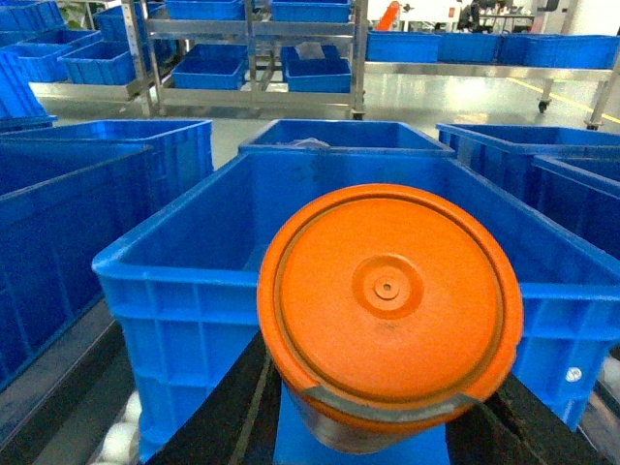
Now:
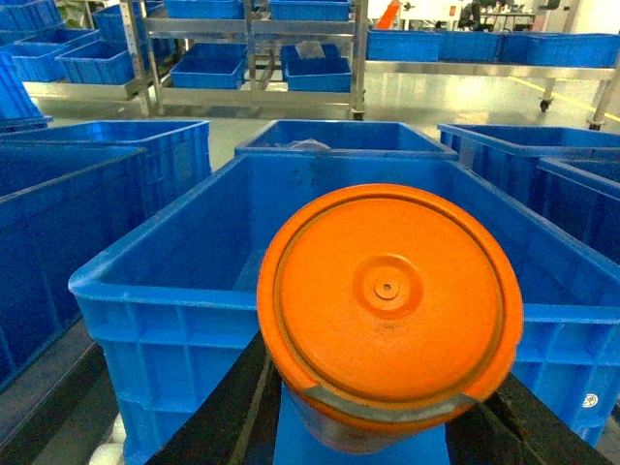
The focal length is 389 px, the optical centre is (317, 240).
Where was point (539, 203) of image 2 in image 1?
[534, 198]
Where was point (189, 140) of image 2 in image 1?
[192, 139]
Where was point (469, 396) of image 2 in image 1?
on the gripper
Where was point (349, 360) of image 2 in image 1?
moved
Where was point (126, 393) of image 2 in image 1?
[143, 369]
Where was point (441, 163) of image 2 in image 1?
[439, 160]
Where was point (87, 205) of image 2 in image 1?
[97, 200]
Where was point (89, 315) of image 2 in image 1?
[111, 293]
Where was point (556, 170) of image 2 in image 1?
[550, 166]
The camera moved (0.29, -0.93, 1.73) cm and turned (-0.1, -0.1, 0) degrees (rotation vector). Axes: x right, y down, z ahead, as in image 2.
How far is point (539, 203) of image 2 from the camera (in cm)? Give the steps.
Same point in image 1: (534, 198)
Lens distortion: small
Without the rotation = (534, 198) rotated by (0.1, 0.1, 0) degrees = (535, 197)
Parallax in y = 197 − 203 = -6 px, too small to triangulate
Estimated depth ≈ 61.3 cm
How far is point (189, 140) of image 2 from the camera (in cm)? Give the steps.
Same point in image 1: (192, 139)
Lens distortion: small
Without the rotation = (192, 139) rotated by (0.1, 0.1, 0) degrees = (193, 138)
Parallax in x = 193 − 189 = 4 px, too small to triangulate
Estimated depth ≈ 88.1 cm
